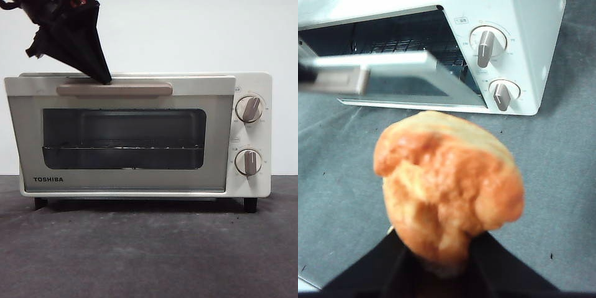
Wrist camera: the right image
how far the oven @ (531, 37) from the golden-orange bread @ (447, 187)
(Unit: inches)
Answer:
approx. 9.8 inches
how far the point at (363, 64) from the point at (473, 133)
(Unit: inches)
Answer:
approx. 8.6 inches
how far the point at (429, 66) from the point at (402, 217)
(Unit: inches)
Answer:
approx. 8.5 inches
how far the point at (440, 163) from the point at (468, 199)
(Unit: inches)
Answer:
approx. 0.5 inches
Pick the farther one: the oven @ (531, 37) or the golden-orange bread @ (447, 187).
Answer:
the oven
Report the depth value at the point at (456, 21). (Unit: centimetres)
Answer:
approx. 26.2 centimetres
